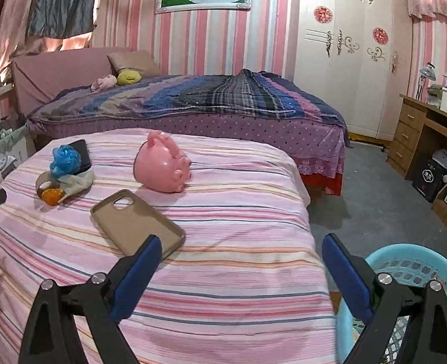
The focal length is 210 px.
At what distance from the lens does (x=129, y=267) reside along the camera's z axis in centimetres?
8.0

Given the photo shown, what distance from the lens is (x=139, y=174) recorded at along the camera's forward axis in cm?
29.3

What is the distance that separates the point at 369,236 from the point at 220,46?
266.8 centimetres

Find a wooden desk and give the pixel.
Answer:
(422, 133)

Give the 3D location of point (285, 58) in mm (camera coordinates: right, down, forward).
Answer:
(788, -1617, 2295)

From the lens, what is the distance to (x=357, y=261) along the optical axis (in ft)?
0.248

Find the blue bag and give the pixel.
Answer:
(65, 160)

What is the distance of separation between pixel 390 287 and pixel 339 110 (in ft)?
7.996

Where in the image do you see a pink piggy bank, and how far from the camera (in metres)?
[162, 167], 0.284 metres

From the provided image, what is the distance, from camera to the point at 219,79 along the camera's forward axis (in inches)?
65.39

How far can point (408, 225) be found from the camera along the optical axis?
877mm

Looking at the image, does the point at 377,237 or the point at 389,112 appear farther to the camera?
the point at 389,112

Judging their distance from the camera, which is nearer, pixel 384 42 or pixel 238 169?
pixel 238 169

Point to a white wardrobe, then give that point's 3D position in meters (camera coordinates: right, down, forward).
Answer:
[348,55], at (1.323, -1.368, 1.639)

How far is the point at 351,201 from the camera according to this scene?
1.103 meters

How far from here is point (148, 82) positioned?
1.654m

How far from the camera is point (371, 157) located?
1732 millimetres

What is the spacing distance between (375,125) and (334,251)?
267.5 centimetres

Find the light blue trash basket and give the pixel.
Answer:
(442, 278)

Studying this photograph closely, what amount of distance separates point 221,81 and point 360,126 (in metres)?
1.715

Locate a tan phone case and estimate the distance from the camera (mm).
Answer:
(136, 221), 257 mm

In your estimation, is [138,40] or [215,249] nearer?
[215,249]

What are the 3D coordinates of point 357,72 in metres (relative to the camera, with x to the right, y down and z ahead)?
(1.466, -1.207, 1.715)
